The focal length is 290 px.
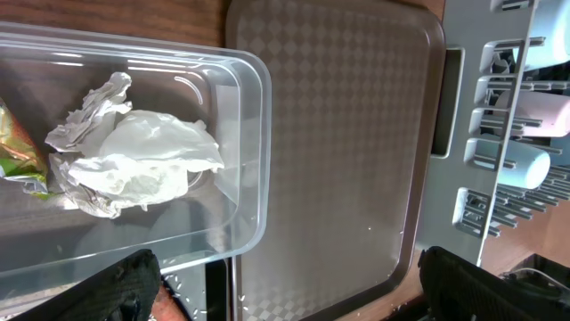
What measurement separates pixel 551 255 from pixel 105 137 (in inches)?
45.08

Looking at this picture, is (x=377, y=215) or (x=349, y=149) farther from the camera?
(x=377, y=215)

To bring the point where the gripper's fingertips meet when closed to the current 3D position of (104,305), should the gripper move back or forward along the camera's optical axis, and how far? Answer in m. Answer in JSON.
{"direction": "back", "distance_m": 0.026}

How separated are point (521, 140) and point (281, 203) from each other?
0.42 metres

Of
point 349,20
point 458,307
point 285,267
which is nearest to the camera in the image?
point 458,307

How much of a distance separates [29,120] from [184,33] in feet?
0.42

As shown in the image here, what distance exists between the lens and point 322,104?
12.56 inches

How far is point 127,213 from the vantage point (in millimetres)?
249

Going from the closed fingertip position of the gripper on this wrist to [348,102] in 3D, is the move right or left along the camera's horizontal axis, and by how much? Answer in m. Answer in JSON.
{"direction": "right", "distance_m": 0.072}

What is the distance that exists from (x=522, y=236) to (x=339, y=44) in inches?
30.00

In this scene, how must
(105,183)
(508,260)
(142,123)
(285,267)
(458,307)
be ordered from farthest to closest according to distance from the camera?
(508,260) > (285,267) > (142,123) > (105,183) > (458,307)

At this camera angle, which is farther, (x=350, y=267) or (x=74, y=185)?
(x=350, y=267)

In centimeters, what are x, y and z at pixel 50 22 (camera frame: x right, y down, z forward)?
(-16.1, -9.4, 19.4)

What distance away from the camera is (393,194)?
0.42 metres

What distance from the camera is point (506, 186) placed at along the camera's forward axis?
481 millimetres

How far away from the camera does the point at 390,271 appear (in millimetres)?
467

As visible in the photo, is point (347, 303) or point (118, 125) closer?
point (118, 125)

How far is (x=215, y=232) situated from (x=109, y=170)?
3.17 inches

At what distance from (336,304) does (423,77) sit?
0.34 meters

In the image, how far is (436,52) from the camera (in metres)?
0.38

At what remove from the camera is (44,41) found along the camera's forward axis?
0.19 meters

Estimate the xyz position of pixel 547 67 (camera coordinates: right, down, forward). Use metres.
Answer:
(0.402, -0.145, 0.443)

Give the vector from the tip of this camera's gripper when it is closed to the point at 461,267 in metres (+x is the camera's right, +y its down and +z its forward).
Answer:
(0.046, -0.006, -0.021)

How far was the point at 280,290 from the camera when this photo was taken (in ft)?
1.17

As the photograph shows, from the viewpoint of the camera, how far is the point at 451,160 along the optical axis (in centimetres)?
40.5

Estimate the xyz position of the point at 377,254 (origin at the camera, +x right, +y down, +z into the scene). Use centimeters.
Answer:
(13.6, 14.2, 43.7)

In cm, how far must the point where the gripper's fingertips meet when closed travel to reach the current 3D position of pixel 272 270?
26.6
